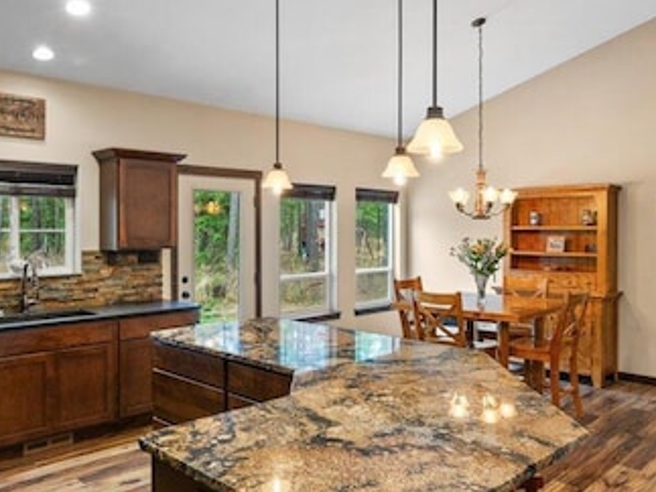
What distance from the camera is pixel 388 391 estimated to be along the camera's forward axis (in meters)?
2.29

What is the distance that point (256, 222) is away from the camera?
589 cm

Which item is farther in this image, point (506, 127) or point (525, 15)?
point (506, 127)

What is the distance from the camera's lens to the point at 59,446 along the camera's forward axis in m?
4.18

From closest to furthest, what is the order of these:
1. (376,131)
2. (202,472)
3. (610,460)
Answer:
(202,472)
(610,460)
(376,131)

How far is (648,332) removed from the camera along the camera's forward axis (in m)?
5.77

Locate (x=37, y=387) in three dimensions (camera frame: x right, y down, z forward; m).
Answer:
(-1.95, 0.94, 3.99)

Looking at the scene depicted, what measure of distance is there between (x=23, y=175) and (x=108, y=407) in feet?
6.04

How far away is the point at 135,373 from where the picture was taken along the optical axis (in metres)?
4.45

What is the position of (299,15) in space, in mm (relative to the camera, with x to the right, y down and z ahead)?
(-209, -1674, 4204)

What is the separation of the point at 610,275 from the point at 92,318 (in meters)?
4.68

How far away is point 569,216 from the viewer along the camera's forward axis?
20.3ft

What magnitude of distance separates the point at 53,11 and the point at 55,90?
966mm

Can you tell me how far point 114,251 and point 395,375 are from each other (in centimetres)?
305

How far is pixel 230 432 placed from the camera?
1.87 m

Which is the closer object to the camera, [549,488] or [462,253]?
[549,488]

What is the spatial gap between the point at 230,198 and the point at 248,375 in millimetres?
3140

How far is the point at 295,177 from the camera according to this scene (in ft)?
20.4

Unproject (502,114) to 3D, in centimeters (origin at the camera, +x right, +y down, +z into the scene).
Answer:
(196, -149, 663)

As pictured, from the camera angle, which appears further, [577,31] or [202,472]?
[577,31]

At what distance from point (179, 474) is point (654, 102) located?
557cm

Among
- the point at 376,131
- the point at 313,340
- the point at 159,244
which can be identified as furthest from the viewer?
the point at 376,131

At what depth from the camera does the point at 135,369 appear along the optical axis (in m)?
4.45
